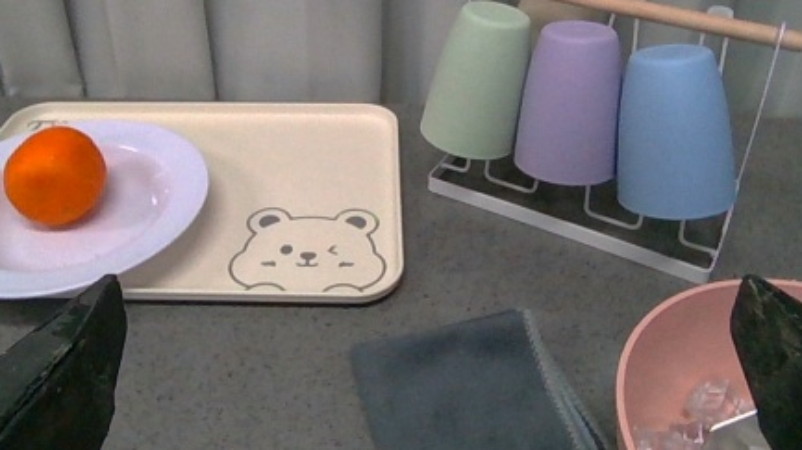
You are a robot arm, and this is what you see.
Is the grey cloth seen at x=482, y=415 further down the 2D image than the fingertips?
Yes.
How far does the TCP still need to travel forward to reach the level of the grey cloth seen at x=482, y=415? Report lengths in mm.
211 millimetres ahead.
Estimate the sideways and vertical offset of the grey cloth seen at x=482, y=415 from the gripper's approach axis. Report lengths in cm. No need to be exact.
The gripper should go 7 centimetres to the right and 29 centimetres down.
